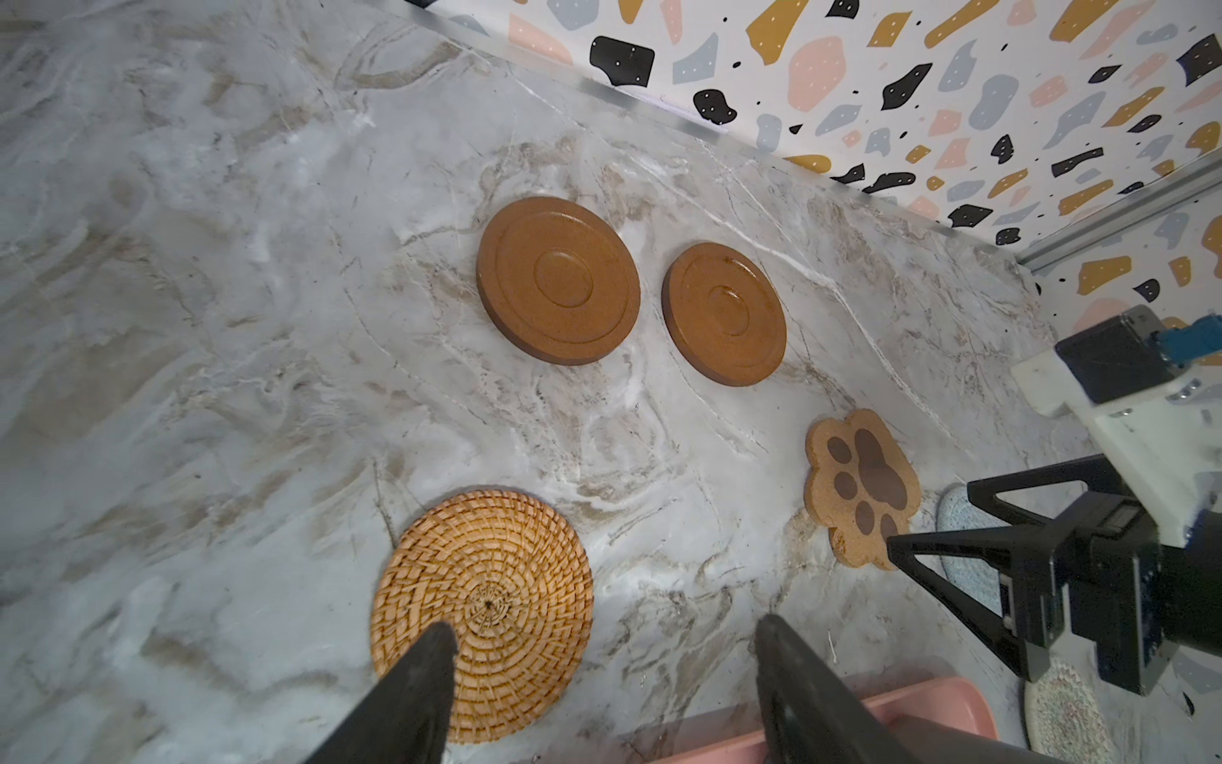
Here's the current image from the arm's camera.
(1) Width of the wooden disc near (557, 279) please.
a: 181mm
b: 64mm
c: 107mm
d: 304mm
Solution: c
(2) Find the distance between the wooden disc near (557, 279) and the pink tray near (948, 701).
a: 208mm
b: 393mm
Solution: b
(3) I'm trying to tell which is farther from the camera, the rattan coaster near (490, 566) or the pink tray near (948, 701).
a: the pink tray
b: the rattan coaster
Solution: a
